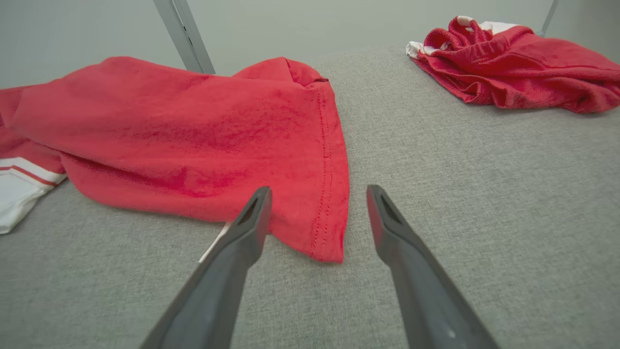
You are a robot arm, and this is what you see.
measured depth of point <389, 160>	179 millimeters
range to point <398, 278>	74 millimeters
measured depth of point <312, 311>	120 millimeters
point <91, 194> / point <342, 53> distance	348 millimeters
